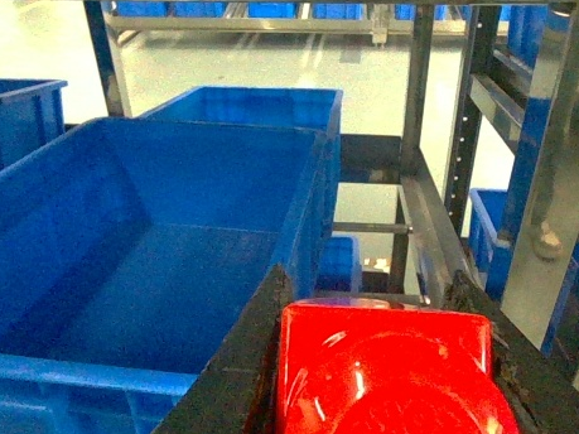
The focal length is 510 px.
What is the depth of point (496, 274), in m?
0.371
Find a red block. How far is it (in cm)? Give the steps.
Location: (384, 380)
Edges: (279, 379), (491, 379)
Apparent span = 491 - 279 = 212 px
Real span: about 2.8 cm
Distance from the camera = focal length * real span / apparent span = 510 * 2.8 / 212 = 6.7 cm
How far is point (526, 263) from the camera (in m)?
0.326
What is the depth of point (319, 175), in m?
0.582
